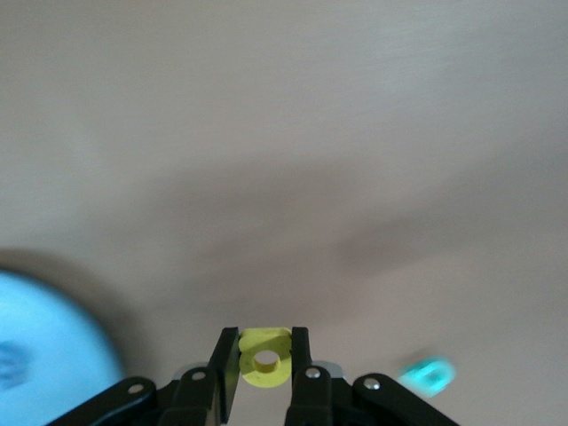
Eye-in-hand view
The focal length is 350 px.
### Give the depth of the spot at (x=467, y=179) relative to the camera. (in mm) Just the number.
224

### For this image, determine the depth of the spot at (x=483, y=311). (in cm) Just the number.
24.8

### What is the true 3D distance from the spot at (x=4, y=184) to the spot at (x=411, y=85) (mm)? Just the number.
281

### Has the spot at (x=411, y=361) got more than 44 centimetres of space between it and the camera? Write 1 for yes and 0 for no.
0

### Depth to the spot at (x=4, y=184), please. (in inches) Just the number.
9.4

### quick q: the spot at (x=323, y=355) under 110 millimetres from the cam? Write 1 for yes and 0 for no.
0

